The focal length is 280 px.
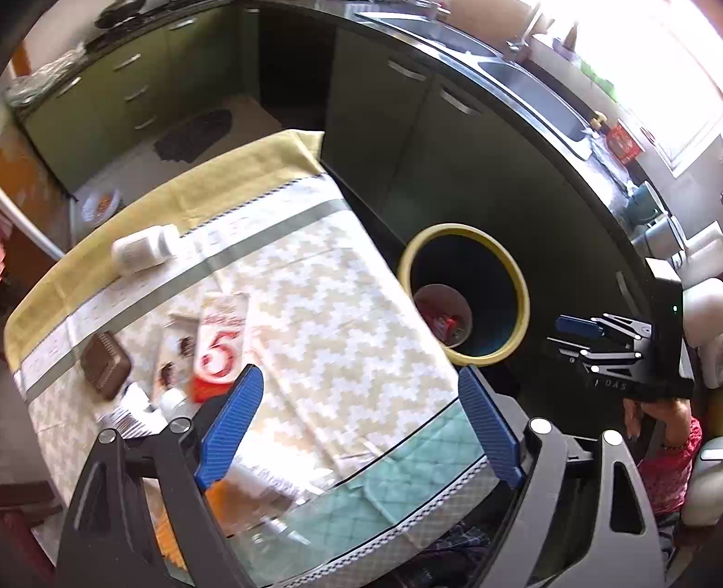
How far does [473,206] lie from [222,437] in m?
0.798

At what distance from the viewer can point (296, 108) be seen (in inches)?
43.03

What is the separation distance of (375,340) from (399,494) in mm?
178

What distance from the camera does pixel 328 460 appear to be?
25.3 centimetres

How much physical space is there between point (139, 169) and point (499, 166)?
175.1 centimetres

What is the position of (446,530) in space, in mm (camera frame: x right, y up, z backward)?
(102, -281, -238)

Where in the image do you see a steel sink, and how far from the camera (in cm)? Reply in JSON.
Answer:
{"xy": [537, 90], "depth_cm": 61.8}

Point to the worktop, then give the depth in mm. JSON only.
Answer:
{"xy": [326, 288], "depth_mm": 319}

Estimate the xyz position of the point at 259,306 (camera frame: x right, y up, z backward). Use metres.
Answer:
(-0.113, -0.014, -0.298)

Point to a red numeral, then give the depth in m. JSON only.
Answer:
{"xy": [220, 343], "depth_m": 0.243}

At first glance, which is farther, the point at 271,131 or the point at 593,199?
the point at 271,131

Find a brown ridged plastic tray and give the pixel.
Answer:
[105, 366]

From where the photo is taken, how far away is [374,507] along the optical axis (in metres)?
0.240

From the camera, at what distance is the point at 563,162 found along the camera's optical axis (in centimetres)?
43.1

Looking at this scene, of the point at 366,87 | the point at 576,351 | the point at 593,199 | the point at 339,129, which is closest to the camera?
the point at 576,351

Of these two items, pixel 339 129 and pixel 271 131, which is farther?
pixel 271 131

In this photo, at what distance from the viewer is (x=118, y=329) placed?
25.1 cm

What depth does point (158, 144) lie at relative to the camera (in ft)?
3.951

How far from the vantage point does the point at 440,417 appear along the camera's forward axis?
0.948 ft

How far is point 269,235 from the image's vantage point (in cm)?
33.0

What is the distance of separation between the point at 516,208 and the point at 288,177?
0.554 meters
